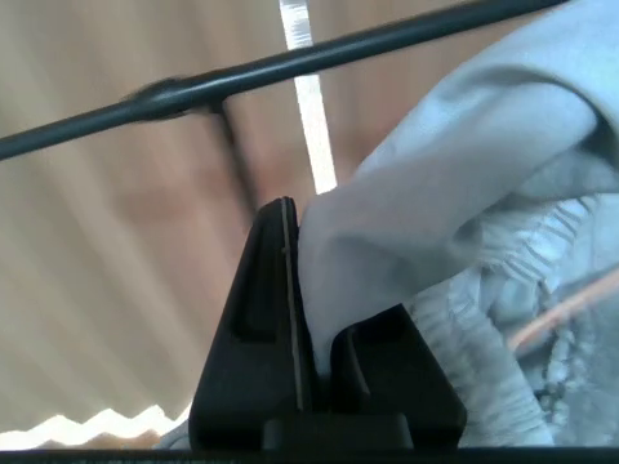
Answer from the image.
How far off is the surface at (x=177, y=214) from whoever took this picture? 708 mm
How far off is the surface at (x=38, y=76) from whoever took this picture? 525 mm
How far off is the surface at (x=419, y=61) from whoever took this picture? 576 mm
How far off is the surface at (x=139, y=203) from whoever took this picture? 687 mm
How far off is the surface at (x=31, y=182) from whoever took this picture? 633 mm
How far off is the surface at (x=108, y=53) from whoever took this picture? 508 mm
